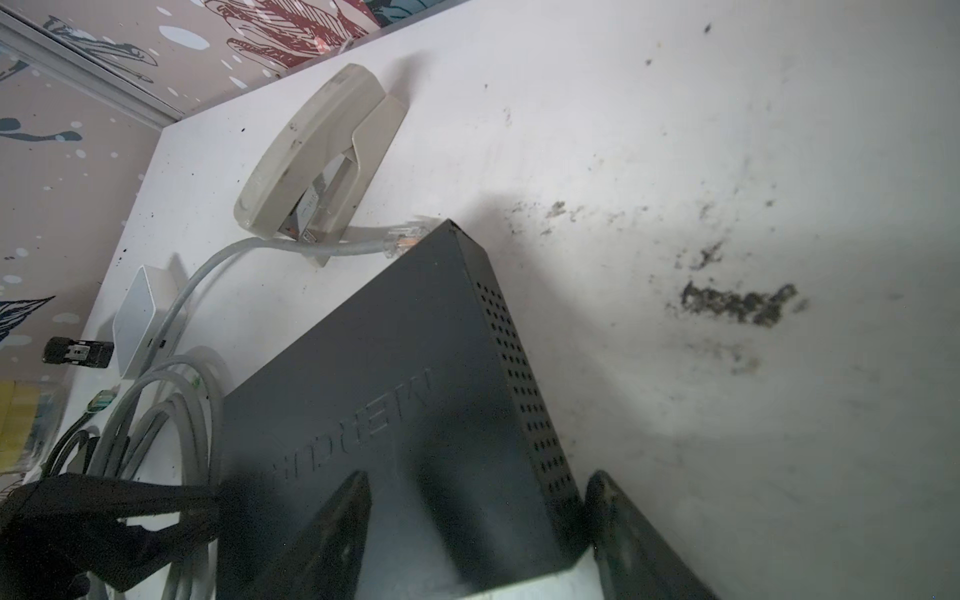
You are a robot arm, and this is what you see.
If the robot was trying to centre the beige stapler, did its aim overshoot to the left? Return JSON.
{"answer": "no"}
Placing a thin print of this photo face up on a lightbox and looking down, which side would the beige stapler appear on: right or left? Return JSON.
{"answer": "left"}
